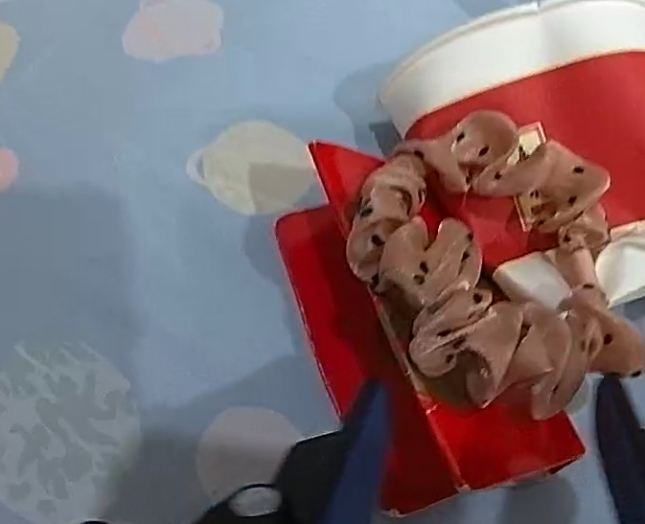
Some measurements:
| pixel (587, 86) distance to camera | 5.7 inches. |
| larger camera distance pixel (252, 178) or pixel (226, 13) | Pixel (226, 13). |
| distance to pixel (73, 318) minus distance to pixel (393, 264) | 1.7 inches. |
